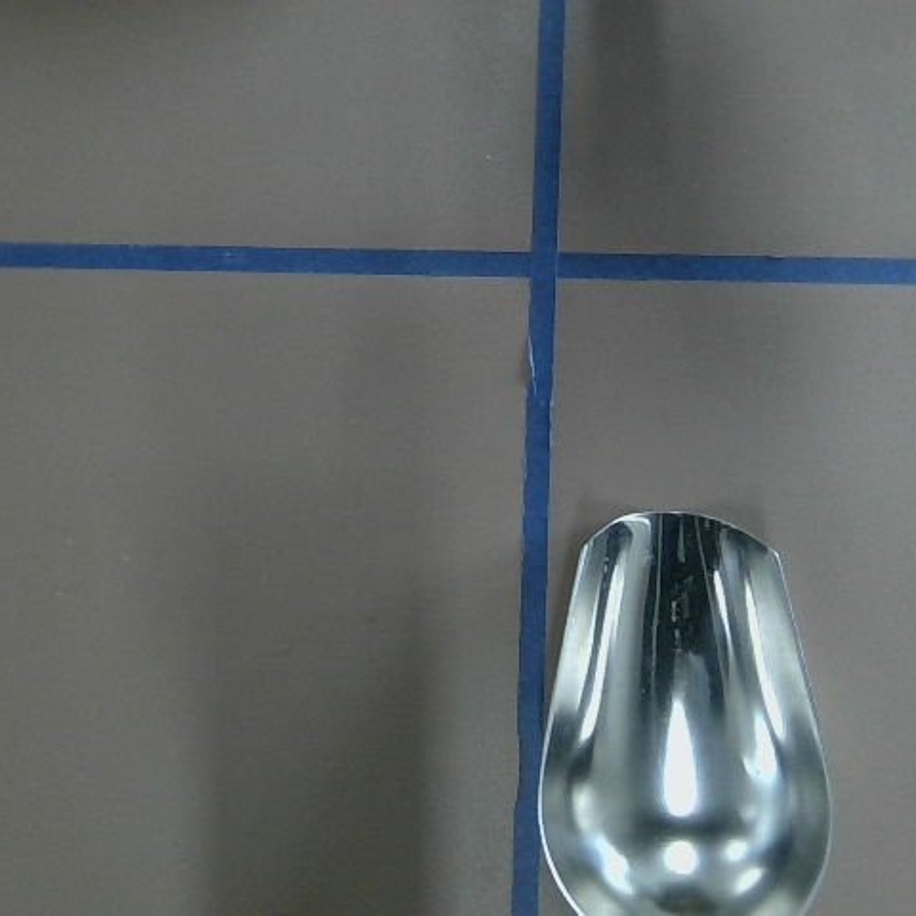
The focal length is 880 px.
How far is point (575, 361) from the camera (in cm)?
33.7
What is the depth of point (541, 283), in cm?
33.8
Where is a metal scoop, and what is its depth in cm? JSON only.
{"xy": [684, 728], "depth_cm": 31.3}
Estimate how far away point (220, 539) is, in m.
0.339
